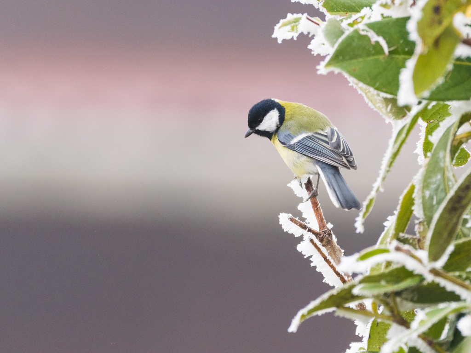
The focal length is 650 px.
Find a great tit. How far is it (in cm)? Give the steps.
Location: (307, 145)
Endpoints: (260, 101), (359, 202)
Size in the image = sqrt((359 - 260)**2 + (202 - 101)**2) = 141 px
True size ~ 11.9 cm
Depth = focal length * true size / size in the image = 650 * 11.9 / 141 = 54.9 cm
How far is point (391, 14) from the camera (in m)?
0.252
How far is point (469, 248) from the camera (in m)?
0.245
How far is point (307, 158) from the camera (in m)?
0.530
